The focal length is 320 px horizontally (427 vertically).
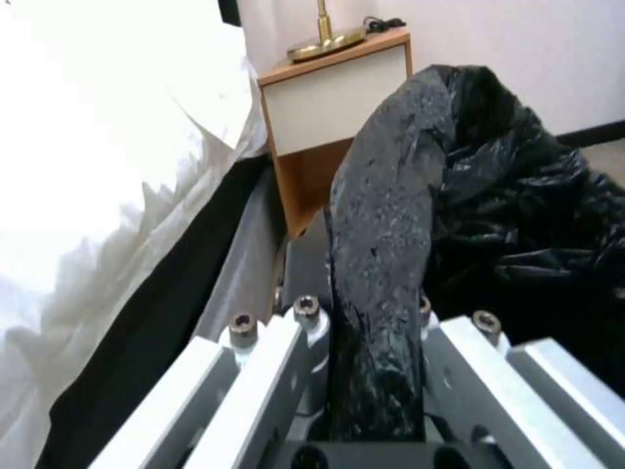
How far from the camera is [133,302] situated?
0.424 metres

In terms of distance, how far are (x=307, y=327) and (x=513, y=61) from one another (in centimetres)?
125.3

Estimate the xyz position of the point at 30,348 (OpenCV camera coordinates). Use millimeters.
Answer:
(-224, 70, 249)

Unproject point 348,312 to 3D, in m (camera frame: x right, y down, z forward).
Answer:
(0.011, 0.018, 0.095)

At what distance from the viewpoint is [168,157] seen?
0.486m

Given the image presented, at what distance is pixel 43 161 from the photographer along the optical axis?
0.308m

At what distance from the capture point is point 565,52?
101.8 centimetres

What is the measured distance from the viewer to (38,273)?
0.264 metres

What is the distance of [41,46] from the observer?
1.286ft

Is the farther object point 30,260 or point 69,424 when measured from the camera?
point 69,424

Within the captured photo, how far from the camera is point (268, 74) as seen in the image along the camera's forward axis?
844 mm

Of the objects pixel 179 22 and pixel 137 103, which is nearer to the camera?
pixel 137 103

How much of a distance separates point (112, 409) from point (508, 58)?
126.9 centimetres

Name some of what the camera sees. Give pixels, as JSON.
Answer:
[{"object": "crinkled black bag", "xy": [521, 196]}]

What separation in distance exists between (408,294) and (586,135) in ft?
4.562

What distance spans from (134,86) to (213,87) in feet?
0.451

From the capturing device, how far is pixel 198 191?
22.01 inches

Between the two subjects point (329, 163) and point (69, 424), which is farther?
point (329, 163)
